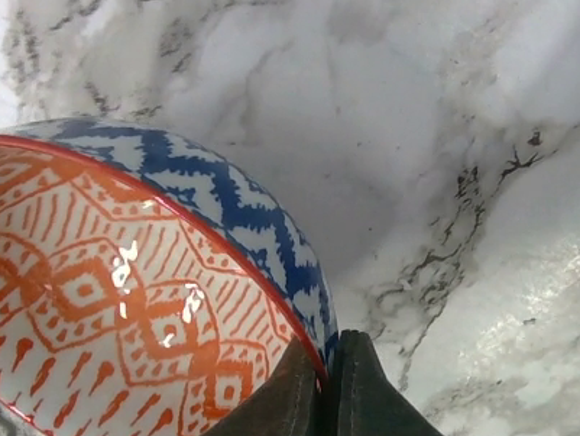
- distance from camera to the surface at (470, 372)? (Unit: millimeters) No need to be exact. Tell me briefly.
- The camera is separated from the surface at (470, 372) by 177 mm.
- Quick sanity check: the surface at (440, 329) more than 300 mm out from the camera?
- No.
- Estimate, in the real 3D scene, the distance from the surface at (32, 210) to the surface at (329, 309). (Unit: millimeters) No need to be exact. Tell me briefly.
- Going straight from the surface at (32, 210) to the surface at (329, 309) covers 91 mm.
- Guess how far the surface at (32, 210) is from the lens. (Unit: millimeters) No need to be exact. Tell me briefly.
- The distance between the lens and the surface at (32, 210) is 166 mm.
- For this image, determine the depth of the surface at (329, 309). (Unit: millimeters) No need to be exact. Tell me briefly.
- From the lens, the surface at (329, 309) is about 127 mm away.
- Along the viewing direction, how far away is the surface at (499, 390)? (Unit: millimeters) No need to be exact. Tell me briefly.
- In camera coordinates, the surface at (499, 390) has a depth of 175 mm.
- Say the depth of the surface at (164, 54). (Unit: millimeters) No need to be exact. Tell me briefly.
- The estimated depth of the surface at (164, 54) from the camera is 183 mm.
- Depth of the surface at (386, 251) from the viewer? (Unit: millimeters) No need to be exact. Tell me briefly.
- The surface at (386, 251) sits 174 mm from the camera.
